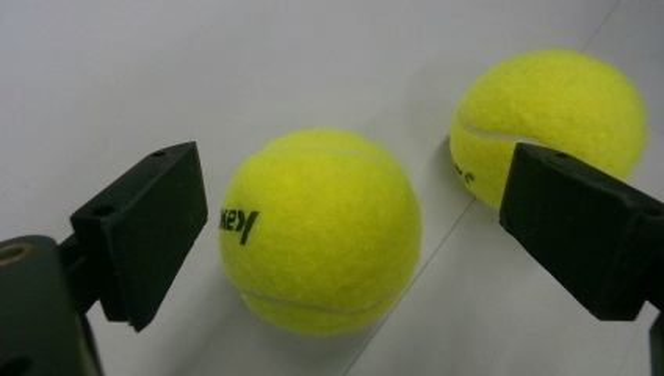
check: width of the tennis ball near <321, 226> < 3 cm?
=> No.
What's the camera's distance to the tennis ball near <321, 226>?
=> From the viewpoint of this photo, the tennis ball near <321, 226> is 8.4 cm away.
